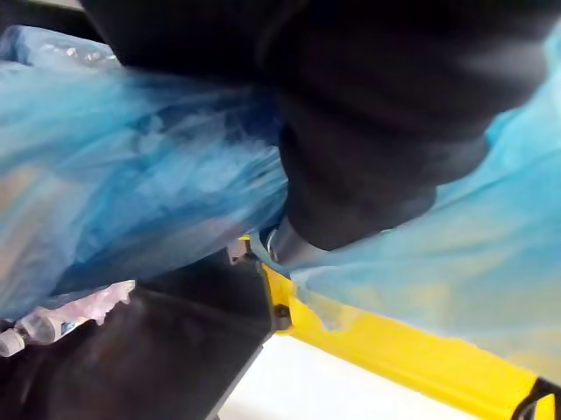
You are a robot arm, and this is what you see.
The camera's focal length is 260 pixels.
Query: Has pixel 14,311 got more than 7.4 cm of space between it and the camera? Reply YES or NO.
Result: YES
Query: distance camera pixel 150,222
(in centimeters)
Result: Roughly 11.5 cm
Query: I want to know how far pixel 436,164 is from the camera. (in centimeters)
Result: Roughly 8.8 cm
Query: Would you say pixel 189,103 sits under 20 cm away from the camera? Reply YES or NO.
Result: YES
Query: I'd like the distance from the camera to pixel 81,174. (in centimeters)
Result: Roughly 9.6 cm
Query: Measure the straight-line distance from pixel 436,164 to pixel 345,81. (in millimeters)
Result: Roughly 42 mm
